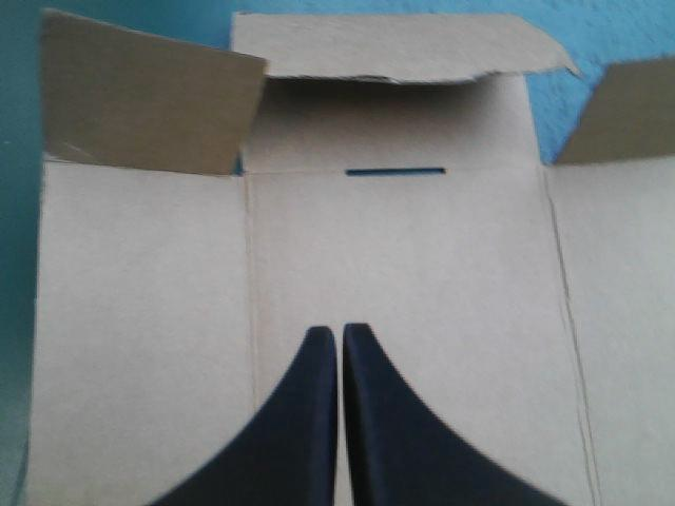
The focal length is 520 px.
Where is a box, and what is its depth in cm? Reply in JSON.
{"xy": [186, 281], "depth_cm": 28.9}
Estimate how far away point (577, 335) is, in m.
0.301
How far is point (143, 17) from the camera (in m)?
0.328
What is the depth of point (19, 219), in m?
0.287
